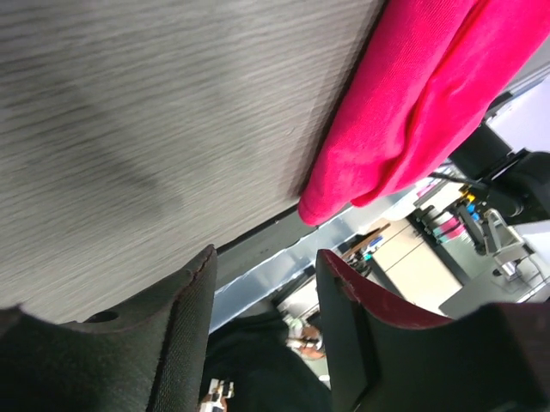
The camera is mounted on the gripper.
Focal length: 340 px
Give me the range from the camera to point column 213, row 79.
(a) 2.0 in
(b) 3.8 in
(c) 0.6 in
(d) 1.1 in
(b) 3.8 in
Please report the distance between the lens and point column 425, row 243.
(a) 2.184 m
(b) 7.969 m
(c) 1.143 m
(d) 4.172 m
(d) 4.172 m
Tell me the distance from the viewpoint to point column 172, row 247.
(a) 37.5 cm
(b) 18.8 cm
(b) 18.8 cm
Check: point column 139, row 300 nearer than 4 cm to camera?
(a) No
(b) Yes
(a) No
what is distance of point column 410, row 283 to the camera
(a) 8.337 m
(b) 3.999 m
(b) 3.999 m
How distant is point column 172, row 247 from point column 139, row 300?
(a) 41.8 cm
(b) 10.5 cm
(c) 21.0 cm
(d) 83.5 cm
(b) 10.5 cm
